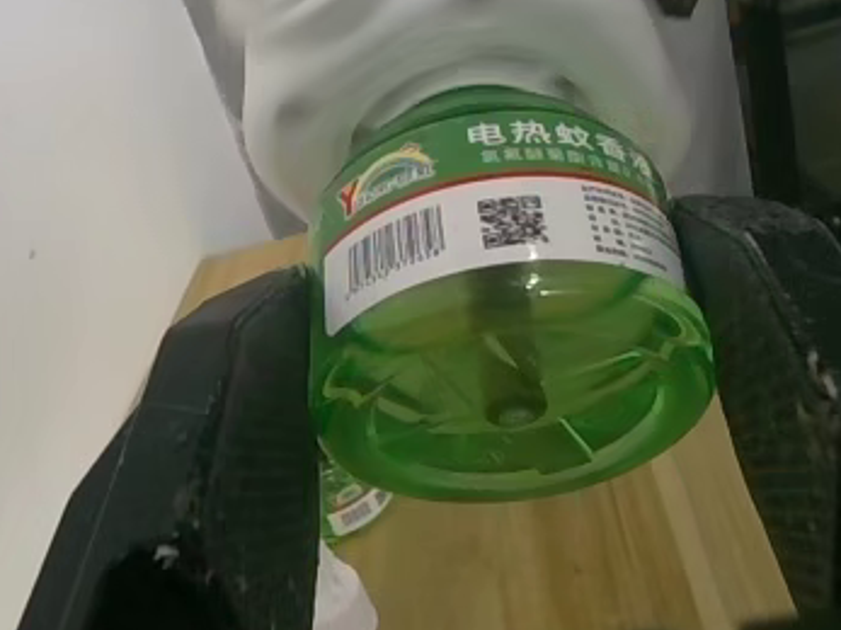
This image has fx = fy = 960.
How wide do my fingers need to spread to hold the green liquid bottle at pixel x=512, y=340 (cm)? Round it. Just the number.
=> 4
